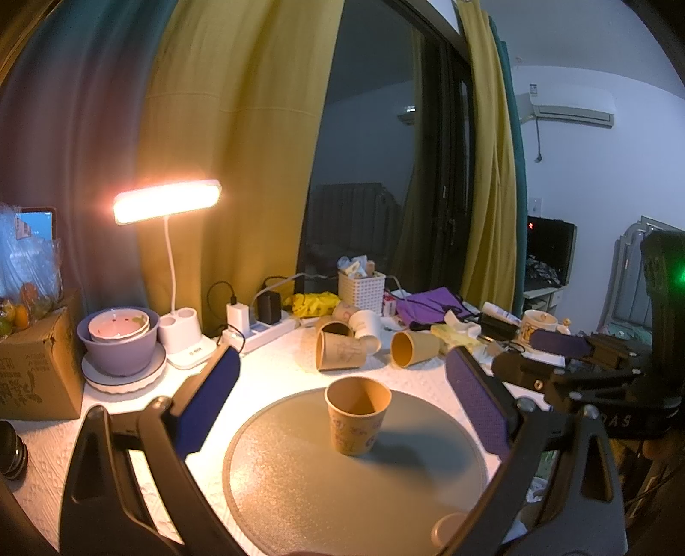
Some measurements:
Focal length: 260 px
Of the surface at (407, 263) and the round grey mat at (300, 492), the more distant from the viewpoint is the surface at (407, 263).
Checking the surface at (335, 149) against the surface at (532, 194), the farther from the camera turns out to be the surface at (532, 194).
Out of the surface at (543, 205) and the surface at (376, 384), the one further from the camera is the surface at (543, 205).
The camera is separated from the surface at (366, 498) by one hundred ninety-nine millimetres.
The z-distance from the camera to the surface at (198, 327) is four hundred sixty-five millimetres.
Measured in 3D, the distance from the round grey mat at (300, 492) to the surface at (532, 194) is two thousand two hundred ninety-eight millimetres.
